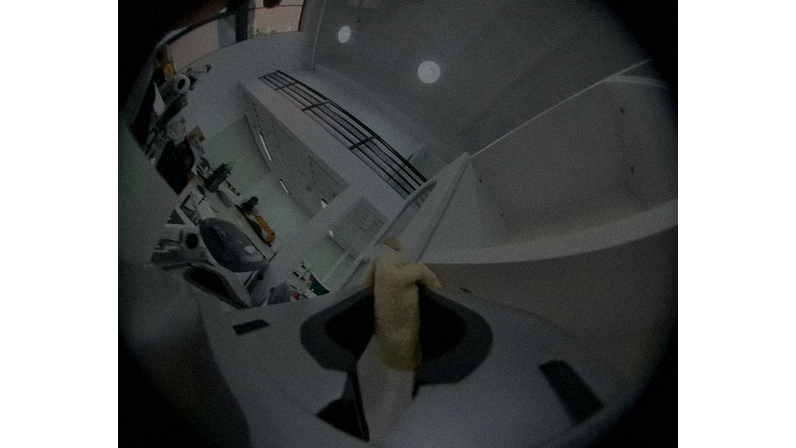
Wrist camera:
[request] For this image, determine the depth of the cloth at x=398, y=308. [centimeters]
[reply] The depth is 8.4 cm.
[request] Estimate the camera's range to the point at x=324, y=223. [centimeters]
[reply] 140.7 cm.
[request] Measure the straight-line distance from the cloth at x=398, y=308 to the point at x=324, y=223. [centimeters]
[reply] approx 157.6 cm
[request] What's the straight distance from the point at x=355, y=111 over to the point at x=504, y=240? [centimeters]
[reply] Somewhere around 355.3 cm.
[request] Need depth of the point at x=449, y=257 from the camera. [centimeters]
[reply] About 11.4 cm.
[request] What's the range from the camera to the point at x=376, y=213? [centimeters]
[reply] Estimated at 185.5 cm.
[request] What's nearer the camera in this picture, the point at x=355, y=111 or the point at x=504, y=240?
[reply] The point at x=504, y=240.
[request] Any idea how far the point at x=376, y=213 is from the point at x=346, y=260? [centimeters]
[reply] It's about 503.9 cm.
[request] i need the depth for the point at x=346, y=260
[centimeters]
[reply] Roughly 593.9 cm from the viewpoint.
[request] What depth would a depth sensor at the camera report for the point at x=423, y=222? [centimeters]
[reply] Somewhere near 19.3 cm.
